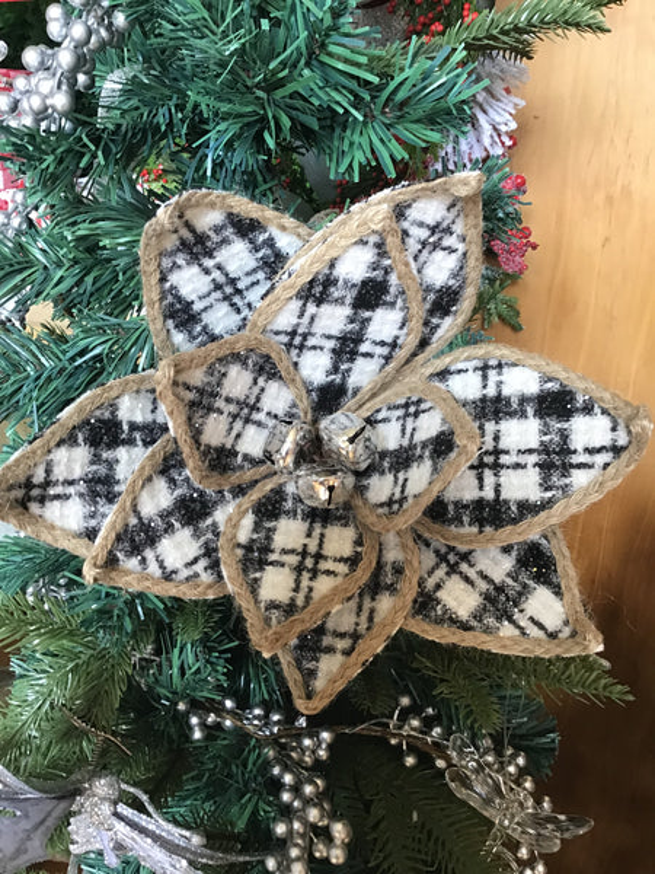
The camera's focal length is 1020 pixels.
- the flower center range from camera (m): 0.421
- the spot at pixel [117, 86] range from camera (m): 0.506
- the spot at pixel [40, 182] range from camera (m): 0.518
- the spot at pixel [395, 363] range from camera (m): 0.443
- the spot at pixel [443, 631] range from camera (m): 0.440
